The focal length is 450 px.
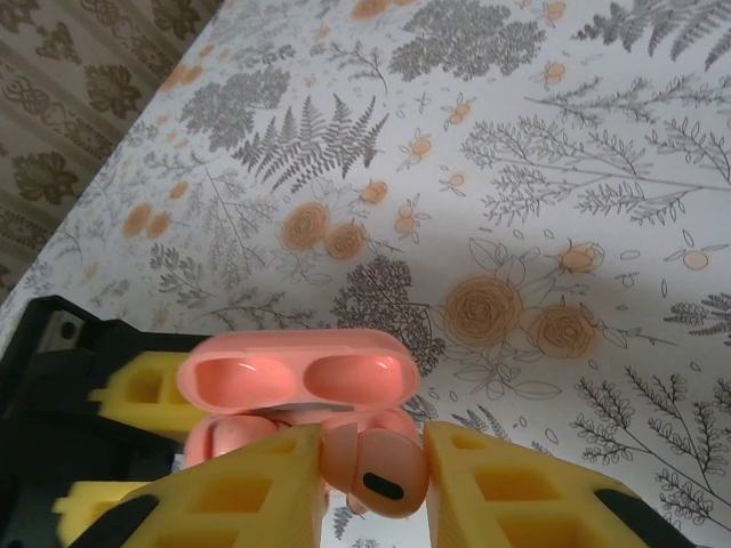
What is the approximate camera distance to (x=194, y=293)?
34.8 centimetres

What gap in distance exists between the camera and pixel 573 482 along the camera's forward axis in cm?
6.5

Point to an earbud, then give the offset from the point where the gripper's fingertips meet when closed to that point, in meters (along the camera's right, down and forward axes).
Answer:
[366,456], offset (-0.002, -0.001, -0.009)

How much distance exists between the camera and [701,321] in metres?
0.187

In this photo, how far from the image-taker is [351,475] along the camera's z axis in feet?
0.273

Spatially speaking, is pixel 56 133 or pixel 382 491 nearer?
pixel 382 491

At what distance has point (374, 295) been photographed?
27.0 centimetres

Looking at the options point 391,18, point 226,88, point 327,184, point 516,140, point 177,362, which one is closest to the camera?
point 177,362

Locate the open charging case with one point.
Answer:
(294, 381)

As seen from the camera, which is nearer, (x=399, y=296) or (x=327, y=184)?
(x=399, y=296)

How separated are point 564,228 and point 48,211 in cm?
61.5

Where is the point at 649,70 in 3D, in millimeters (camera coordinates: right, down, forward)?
(159, -115, 250)

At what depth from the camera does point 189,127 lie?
18.60 inches

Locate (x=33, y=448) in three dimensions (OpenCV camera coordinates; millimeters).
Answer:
(-93, 48, 122)

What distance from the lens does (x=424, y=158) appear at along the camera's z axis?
0.299 metres

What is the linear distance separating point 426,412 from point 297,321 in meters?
0.106

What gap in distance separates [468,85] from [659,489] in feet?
0.853

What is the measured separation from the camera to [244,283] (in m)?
0.326

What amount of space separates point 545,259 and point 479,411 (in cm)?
8.5
